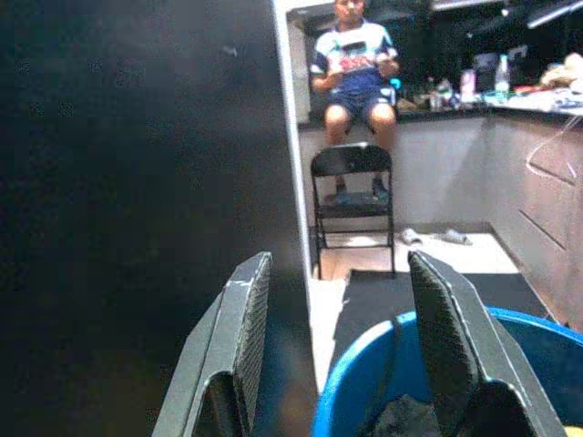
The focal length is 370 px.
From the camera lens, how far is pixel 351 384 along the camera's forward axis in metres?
0.338

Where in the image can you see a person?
(357, 65)

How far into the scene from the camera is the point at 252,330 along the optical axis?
0.081 meters

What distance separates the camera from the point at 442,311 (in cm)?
8.1

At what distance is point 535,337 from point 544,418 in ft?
1.234

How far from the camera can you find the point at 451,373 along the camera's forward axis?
7.4 cm

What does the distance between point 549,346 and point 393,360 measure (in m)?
0.149

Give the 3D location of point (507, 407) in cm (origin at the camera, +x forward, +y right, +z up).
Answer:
(6.2, 3.6, -3.2)

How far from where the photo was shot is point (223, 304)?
0.268ft

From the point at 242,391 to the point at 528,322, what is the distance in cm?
39.1

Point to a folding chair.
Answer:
(353, 197)

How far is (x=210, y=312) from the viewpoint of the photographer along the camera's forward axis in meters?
0.081

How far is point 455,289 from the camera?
84 millimetres

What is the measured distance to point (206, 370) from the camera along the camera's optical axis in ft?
0.221

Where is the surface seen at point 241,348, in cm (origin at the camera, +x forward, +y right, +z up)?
(6.9, -1.0, -2.5)

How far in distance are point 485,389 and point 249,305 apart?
4.8 cm
